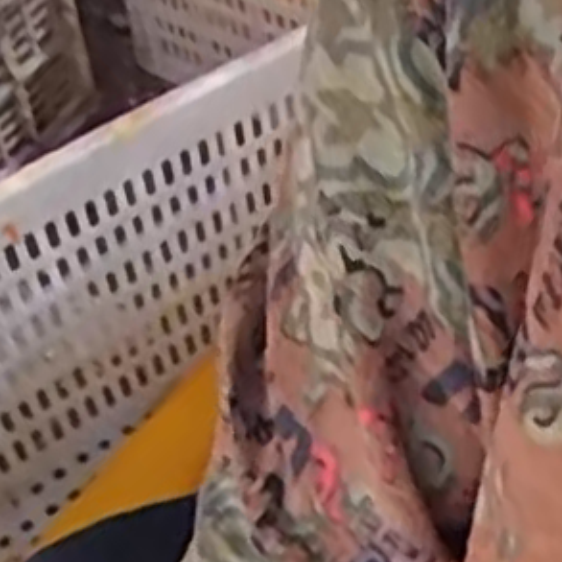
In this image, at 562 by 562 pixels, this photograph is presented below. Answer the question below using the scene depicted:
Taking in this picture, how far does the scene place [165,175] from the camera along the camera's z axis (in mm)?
915

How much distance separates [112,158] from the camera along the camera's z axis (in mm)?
872

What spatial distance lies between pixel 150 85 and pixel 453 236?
118.0 cm

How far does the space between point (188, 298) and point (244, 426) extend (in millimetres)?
713

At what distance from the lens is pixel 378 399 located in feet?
0.899

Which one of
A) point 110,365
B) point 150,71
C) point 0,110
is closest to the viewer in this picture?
point 110,365

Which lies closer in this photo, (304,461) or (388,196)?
(388,196)

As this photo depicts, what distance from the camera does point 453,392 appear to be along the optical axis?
0.898ft

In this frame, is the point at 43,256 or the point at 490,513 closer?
the point at 490,513

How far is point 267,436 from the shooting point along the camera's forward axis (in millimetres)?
320

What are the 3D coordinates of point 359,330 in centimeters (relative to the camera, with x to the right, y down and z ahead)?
(1.8, 1.1, 27.0)

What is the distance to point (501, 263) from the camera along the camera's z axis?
0.841 ft

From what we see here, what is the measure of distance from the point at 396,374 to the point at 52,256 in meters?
0.651

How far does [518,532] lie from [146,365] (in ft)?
2.649

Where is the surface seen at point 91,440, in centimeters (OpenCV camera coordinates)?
(-16.5, 13.8, 106.4)

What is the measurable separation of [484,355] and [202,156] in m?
0.680

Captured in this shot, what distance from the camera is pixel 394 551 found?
0.290m

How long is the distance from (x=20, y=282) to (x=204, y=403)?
8.37 inches

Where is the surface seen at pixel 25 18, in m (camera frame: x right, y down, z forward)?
(-0.244, -0.252, 1.142)

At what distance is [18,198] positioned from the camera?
2.748 feet

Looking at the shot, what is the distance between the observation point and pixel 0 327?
916 mm

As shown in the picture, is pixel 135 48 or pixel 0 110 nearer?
pixel 0 110

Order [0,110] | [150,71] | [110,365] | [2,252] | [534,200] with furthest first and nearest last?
[150,71]
[0,110]
[110,365]
[2,252]
[534,200]
